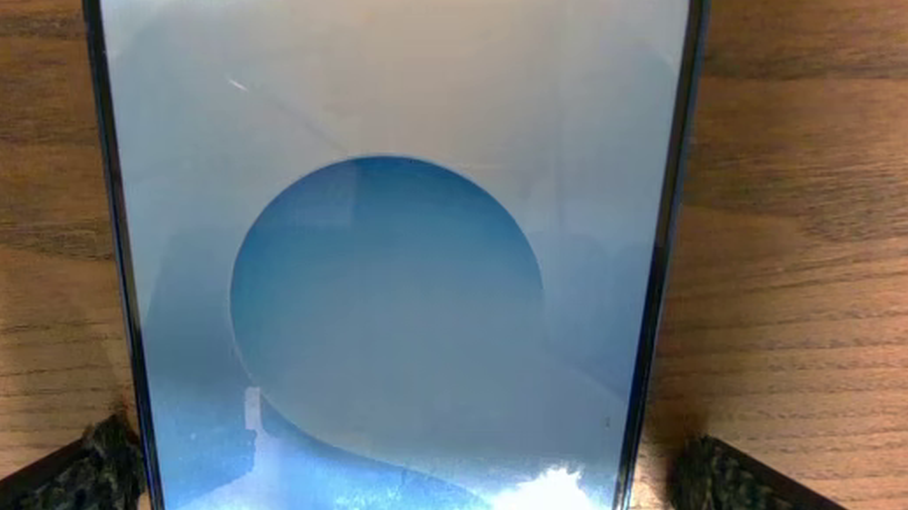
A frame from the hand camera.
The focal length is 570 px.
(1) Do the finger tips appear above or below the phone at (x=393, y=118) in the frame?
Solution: below
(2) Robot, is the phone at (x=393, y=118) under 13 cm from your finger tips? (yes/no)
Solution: yes
